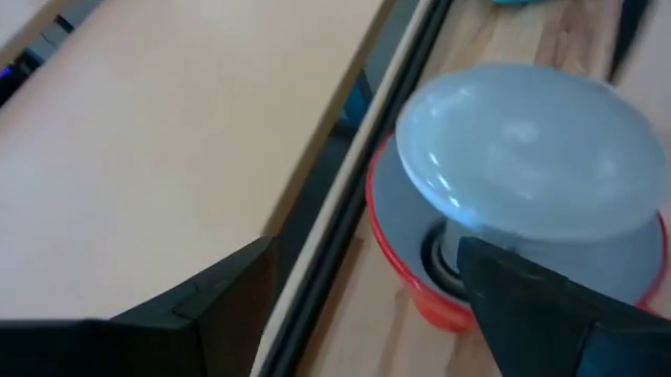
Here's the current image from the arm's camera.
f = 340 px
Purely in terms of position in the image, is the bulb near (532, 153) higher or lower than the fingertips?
The bulb near (532, 153) is higher in the image.
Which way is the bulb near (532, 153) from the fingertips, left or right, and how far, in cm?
5.5 centimetres right, more or less.
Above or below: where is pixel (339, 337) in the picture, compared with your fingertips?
In the picture, pixel (339, 337) is below the fingertips.
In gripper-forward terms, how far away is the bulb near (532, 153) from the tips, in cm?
About 1.4 centimetres, forward only.
